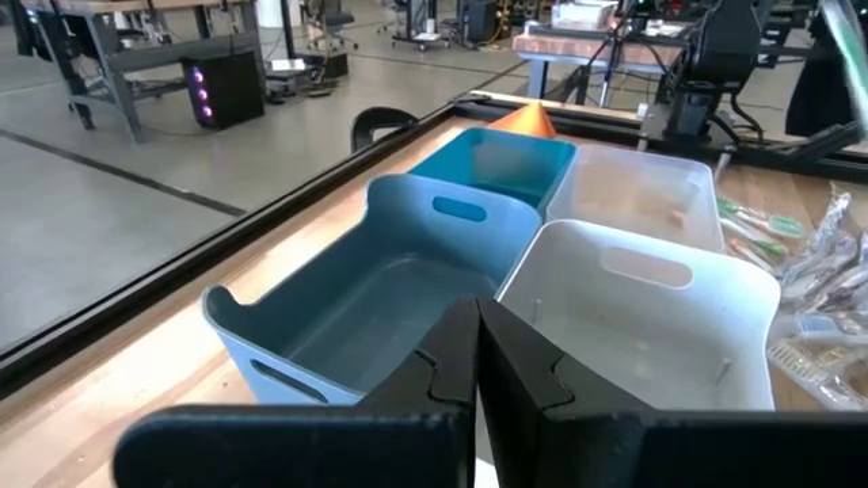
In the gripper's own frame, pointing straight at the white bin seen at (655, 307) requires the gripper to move down.
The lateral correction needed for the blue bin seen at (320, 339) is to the left.
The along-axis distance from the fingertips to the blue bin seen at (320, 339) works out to 0.172m.
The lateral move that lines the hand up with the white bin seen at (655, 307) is 0.139m to the right.
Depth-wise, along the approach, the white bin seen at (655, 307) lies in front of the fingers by 0.170m.
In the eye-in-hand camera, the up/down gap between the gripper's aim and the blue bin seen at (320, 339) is 0.111m down.
